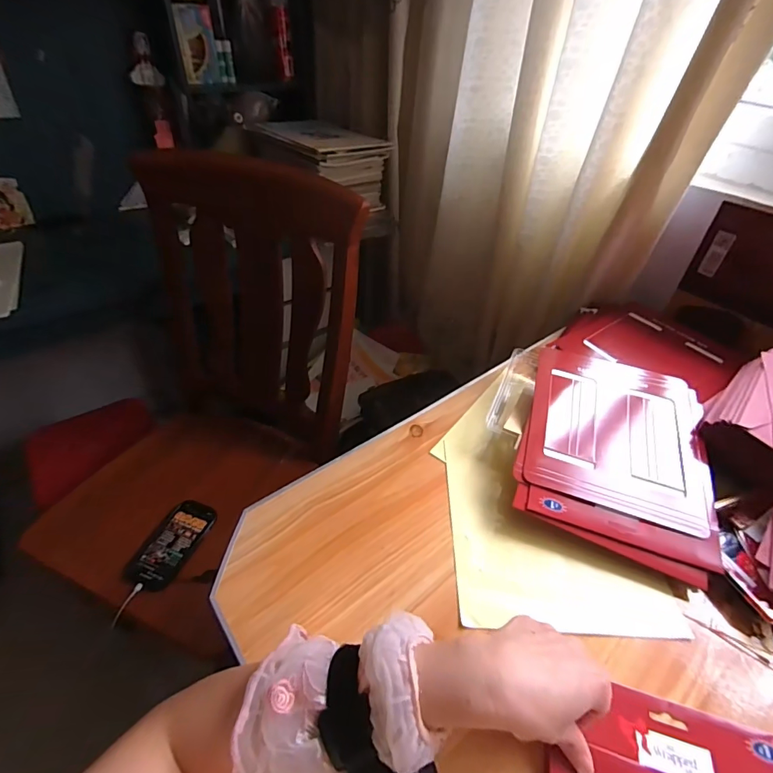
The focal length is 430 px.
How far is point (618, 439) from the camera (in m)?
0.496
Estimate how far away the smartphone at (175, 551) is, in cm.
75.1
